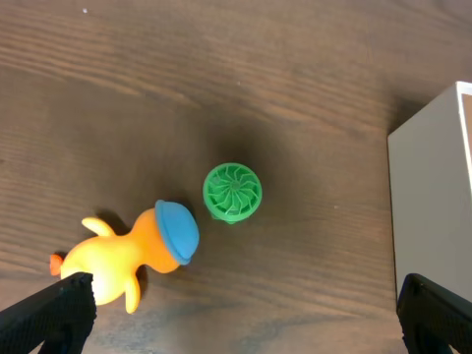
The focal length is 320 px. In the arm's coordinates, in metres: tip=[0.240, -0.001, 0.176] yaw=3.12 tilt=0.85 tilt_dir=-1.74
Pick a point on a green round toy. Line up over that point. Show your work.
Green round toy: at (232, 187)
Spot straight below the gripper: (202, 298)
Error right in the picture ≈ 0.019 m
Error up in the picture ≈ 0.089 m
Picture right, in the arm's axes = (cos(yaw), sin(yaw)) = (cos(3.12), sin(3.12)) = (-1.000, 0.022)
Picture up, in the arm's axes = (-sin(yaw), cos(yaw)) = (-0.022, -1.000)
Move = error right × picture right + error up × picture up = 0.019 × (-1.000, 0.022) + 0.089 × (-0.022, -1.000) = (-0.021, -0.089) m
Target = tip + move = (0.240, -0.001) + (-0.021, -0.089) = (0.219, -0.090) m
Length of the move = √((-0.021)² + (-0.089)²) = 0.091 m
Lined up before moving (within 0.02 m)? 0.091 ≥ 0.02, so no
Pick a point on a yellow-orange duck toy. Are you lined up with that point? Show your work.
Yellow-orange duck toy: at (159, 244)
Spot straight below the gripper: (202, 298)
Error right in the picture ≈ -0.037 m
Error up in the picture ≈ 0.038 m
Picture right, in the arm's axes = (cos(yaw), sin(yaw)) = (cos(3.12), sin(3.12)) = (-1.000, 0.022)
Picture up, in the arm's axes = (-sin(yaw), cos(yaw)) = (-0.022, -1.000)
Move = error right × picture right + error up × picture up = -0.037 × (-1.000, 0.022) + 0.038 × (-0.022, -1.000) = (0.036, -0.039) m
Target = tip + move = (0.240, -0.001) + (0.036, -0.039) = (0.276, -0.040) m
Length of the move = √(0.036² + (-0.039)²) = 0.053 m
Lined up (within 0.02 m)? 0.053 ≥ 0.02, so no
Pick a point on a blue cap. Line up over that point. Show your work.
Blue cap: at (175, 219)
Spot straight below the gripper: (202, 298)
Error right in the picture ≈ -0.026 m
Error up in the picture ≈ 0.055 m
Picture right, in the arm's axes = (cos(yaw), sin(yaw)) = (cos(3.12), sin(3.12)) = (-1.000, 0.022)
Picture up, in the arm's axes = (-sin(yaw), cos(yaw)) = (-0.022, -1.000)
Move = error right × picture right + error up × picture up = -0.026 × (-1.000, 0.022) + 0.055 × (-0.022, -1.000) = (0.025, -0.056) m
Target = tip + move = (0.240, -0.001) + (0.025, -0.056) = (0.265, -0.057) m
Length of the move = √(0.025² + (-0.056)²) = 0.061 m
Lined up before moving (within 0.02 m)? 0.061 ≥ 0.02, so no
